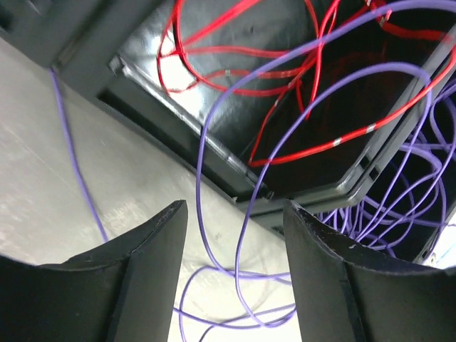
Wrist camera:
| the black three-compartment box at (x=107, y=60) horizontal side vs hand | Left. |
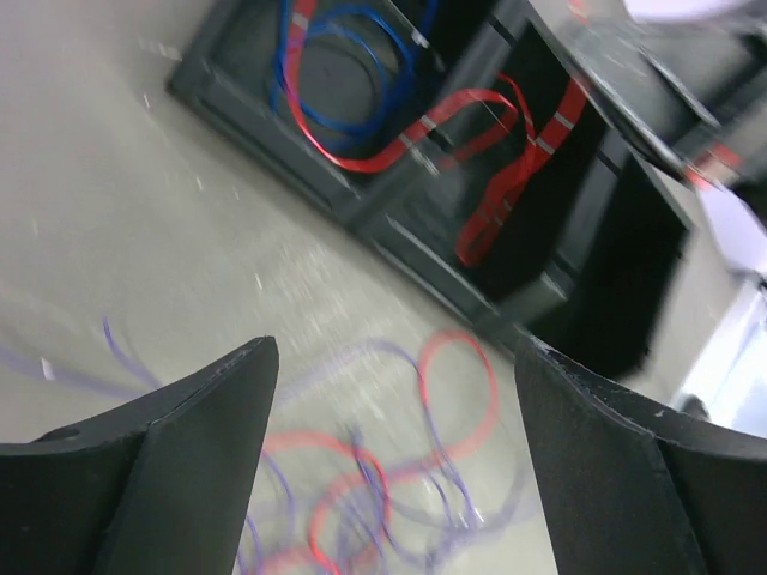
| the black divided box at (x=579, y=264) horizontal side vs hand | Right. |
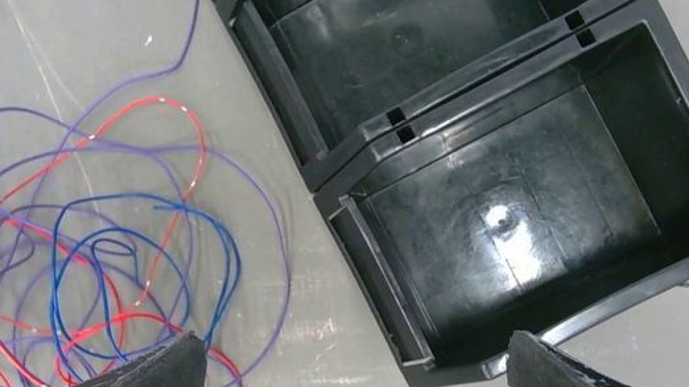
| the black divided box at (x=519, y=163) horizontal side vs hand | Right. |
